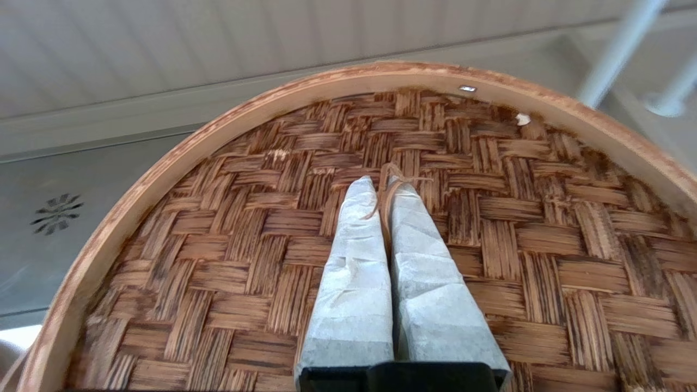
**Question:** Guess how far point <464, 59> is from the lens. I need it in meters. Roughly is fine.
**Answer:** 0.65 meters

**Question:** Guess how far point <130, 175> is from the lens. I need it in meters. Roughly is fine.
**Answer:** 0.63 meters

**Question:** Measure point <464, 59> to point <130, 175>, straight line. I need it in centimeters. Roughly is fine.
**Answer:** 65 centimeters

